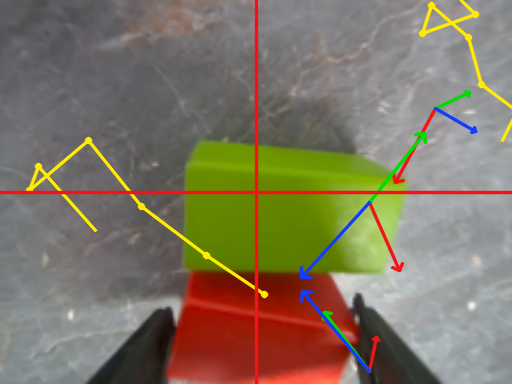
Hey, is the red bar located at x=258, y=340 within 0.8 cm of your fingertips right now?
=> no
